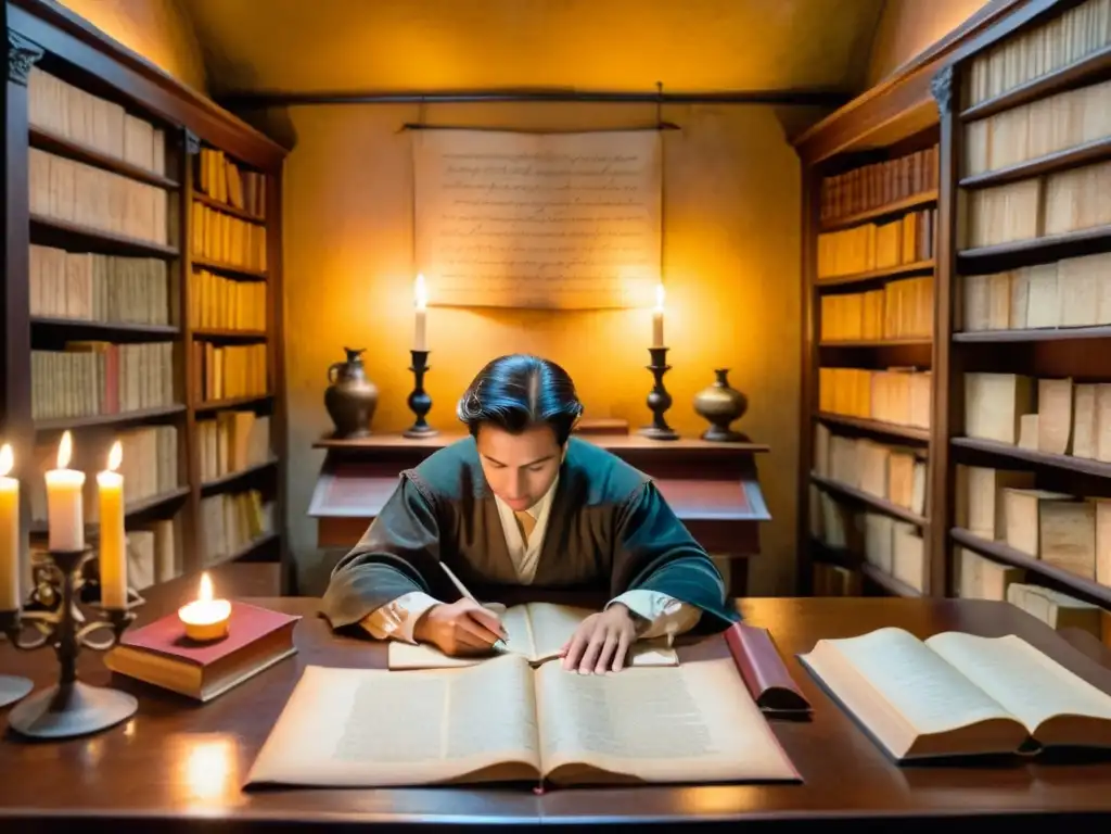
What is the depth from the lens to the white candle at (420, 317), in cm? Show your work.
Edges: (420, 273), (420, 351)
Physical size across the line of sight ≈ 25.9 cm
Apparent size = 351 - 273 = 78 px
Focal length ≈ 940 px
Depth = focal length × physical size / apparent size = 940 × 25.9 / 78 = 312.1 cm
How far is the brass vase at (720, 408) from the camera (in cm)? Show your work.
Edges: (722, 368), (721, 441)
Physical size across the line of sight ≈ 25.1 cm
Apparent size = √((722 - 721)² + (441 - 368)²) = 73 px
Depth = focal length × physical size / apparent size = 940 × 25.1 / 73 = 323.2 cm
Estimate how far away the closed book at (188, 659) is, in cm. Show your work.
Edges: (103, 659), (296, 623)
Physical size across the line of sight ≈ 24.8 cm
Apparent size = √((296 - 103)² + (659 - 623)²) = 196 px
Depth = focal length × physical size / apparent size = 940 × 24.8 / 196 = 118.9 cm
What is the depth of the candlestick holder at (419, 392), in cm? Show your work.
Edges: (427, 350), (419, 438)
Physical size across the line of sight ≈ 29.8 cm
Apparent size = √((427 - 419)² + (438 - 350)²) = 88 px
Depth = focal length × physical size / apparent size = 940 × 29.8 / 88 = 318.3 cm
